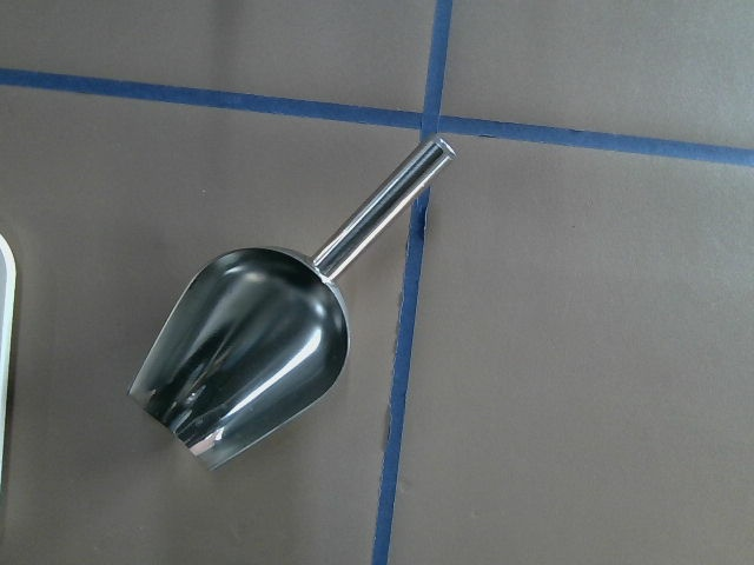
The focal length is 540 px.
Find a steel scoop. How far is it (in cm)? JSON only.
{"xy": [247, 353], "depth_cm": 31.2}
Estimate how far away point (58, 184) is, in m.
0.335
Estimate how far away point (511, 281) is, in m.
0.341
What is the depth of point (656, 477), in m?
0.350
